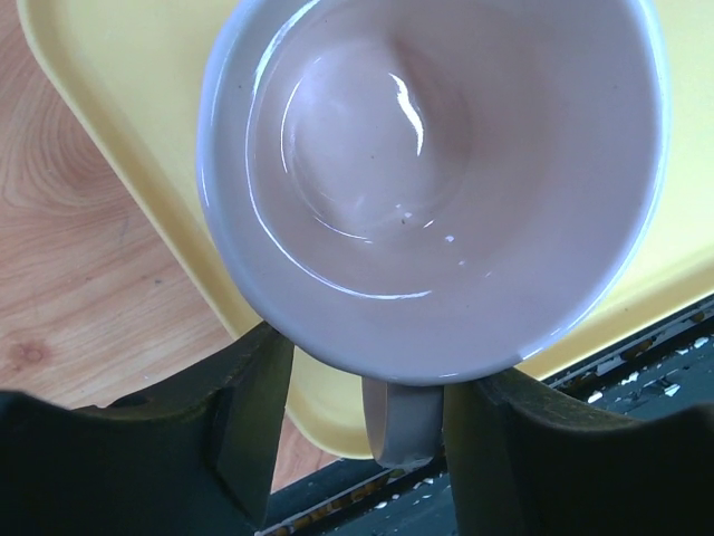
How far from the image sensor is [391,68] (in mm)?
138

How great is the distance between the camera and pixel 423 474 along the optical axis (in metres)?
0.222

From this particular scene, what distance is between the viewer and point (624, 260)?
8.7cm

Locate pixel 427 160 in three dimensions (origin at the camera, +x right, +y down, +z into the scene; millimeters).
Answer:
(21, -36, 140)

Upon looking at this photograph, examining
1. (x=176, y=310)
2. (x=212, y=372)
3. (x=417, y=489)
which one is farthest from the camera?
(x=417, y=489)

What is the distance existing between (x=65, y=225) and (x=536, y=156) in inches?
6.34

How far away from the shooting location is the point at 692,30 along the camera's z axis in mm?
161

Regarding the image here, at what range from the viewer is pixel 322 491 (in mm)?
219

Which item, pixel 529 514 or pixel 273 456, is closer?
pixel 529 514

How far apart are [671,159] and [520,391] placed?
0.149 metres

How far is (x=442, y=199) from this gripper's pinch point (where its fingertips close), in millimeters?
50

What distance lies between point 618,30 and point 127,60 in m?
0.142

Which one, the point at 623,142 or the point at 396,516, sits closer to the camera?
the point at 623,142

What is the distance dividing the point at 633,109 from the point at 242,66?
0.075 metres

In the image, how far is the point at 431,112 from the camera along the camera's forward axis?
0.138 m

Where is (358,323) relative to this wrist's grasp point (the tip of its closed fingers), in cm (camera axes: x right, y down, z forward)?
(0.0, -0.7, -5.4)

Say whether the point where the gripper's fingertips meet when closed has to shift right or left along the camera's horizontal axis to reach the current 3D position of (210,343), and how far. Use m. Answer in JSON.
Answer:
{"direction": "left", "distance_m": 0.063}

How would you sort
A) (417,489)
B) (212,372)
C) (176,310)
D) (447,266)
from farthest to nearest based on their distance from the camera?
(417,489), (176,310), (447,266), (212,372)

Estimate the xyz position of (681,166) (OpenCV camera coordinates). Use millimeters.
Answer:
(131, -43, 178)

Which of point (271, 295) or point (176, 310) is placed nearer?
point (271, 295)

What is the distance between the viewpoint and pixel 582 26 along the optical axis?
87 mm

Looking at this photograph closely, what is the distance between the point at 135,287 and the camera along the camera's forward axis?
169 millimetres

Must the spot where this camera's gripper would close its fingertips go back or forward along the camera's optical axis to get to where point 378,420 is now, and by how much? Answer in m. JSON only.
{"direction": "back", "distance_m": 0.035}

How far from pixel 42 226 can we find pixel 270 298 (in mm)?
126

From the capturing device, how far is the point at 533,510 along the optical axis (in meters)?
0.067

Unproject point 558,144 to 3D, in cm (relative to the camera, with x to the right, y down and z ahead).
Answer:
(4.5, -2.9, 10.0)
